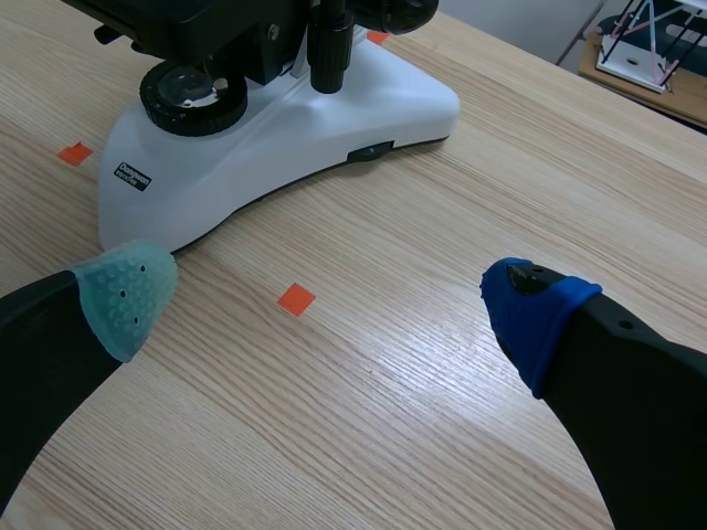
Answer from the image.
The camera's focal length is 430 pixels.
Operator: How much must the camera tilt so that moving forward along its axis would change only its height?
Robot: 29°
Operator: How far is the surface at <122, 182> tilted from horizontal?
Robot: 21°
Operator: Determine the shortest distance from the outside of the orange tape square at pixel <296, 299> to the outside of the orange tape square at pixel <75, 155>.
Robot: 7.7 inches
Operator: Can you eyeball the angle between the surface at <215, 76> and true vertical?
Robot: 84°
